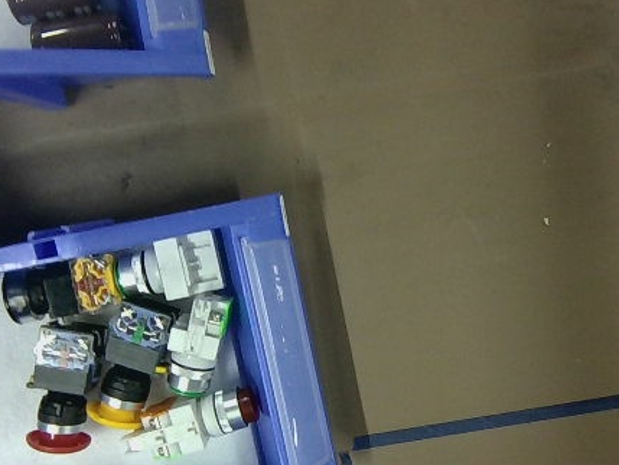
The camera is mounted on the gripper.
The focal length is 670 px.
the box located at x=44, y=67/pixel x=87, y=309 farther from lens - Pixel x=87, y=309.
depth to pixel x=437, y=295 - 0.458 m.
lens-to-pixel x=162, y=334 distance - 0.402 m.
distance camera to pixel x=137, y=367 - 0.403 m.
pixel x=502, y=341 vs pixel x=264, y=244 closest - Pixel x=264, y=244.
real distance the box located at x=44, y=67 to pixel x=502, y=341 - 0.332 m.
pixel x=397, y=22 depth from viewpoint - 0.444 m.
